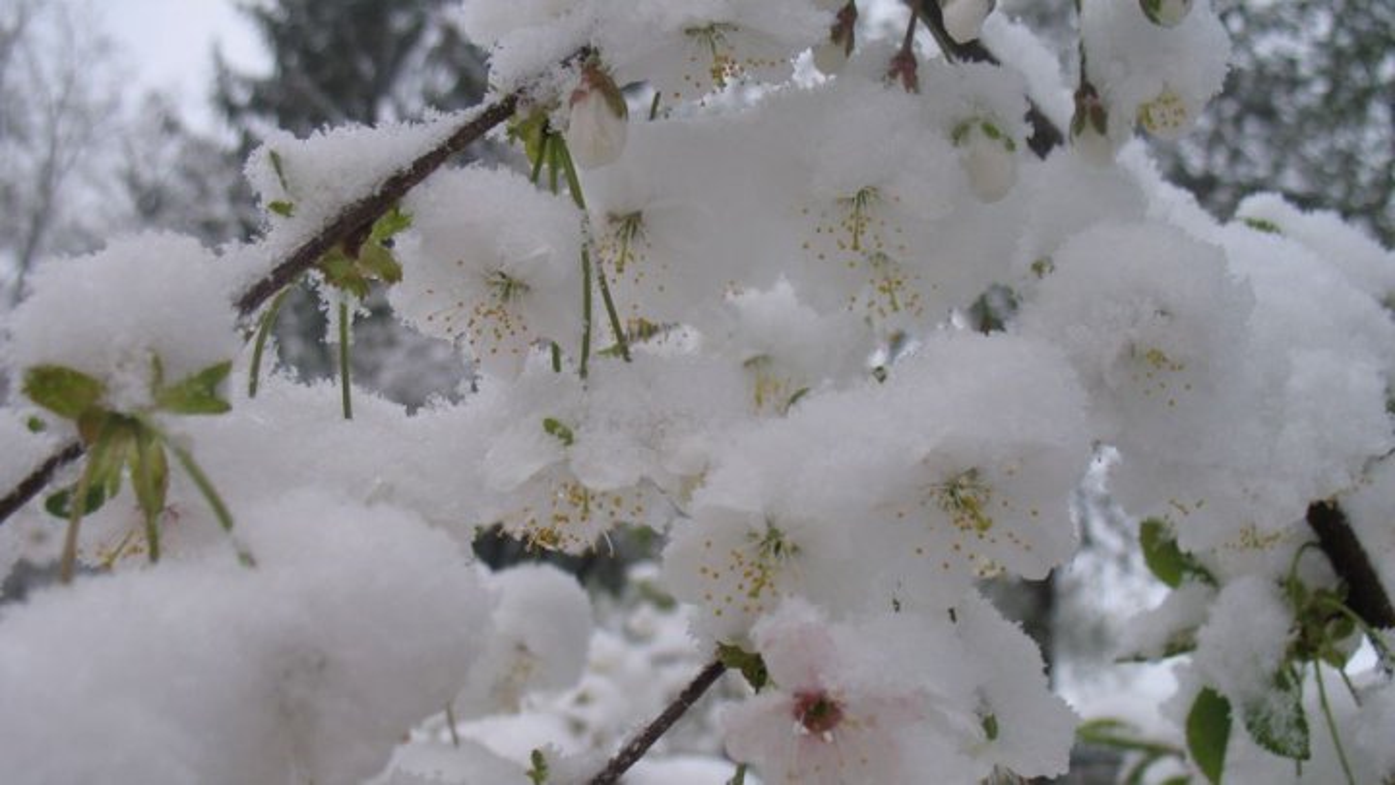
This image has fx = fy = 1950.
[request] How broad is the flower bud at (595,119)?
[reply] 0.3 inches.
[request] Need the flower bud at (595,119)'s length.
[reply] 0.6 inches.
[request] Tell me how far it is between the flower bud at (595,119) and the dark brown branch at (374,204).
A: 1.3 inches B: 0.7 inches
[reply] A
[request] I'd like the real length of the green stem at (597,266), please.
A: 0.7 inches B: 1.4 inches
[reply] B
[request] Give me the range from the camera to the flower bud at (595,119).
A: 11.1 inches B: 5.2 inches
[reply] A
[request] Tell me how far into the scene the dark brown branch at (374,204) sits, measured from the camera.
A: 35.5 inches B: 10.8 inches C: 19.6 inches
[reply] B
